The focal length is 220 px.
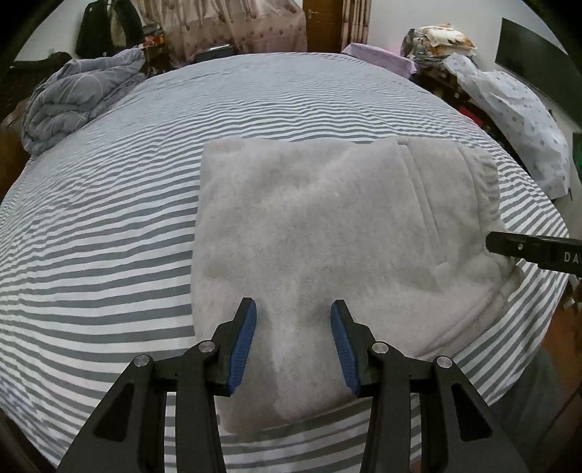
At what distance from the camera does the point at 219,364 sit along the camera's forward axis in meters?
0.069

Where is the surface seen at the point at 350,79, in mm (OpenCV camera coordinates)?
(192, -545, 568)

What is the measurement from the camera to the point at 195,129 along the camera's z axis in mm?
321

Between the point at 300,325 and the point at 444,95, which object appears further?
the point at 444,95

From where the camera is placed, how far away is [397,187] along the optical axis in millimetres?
150

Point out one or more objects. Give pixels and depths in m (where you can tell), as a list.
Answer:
- lilac pillow (381, 58)
- crumpled grey quilt (73, 98)
- striped bed (109, 218): 0.206 m

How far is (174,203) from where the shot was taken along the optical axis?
220mm

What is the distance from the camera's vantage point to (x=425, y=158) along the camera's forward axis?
156 millimetres

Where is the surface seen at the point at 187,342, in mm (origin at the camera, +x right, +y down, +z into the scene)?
(-78, 73, 143)

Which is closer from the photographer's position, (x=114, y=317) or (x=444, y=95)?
(x=114, y=317)

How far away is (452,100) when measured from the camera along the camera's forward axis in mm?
1149

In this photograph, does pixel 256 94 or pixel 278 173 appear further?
pixel 256 94

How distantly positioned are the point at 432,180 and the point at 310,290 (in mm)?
133

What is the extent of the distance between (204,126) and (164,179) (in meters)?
0.149

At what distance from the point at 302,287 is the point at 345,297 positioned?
26 millimetres

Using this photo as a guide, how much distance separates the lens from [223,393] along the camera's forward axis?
0.202 feet

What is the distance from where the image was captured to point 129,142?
0.322 meters

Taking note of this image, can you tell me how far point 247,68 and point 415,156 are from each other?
2.754 feet
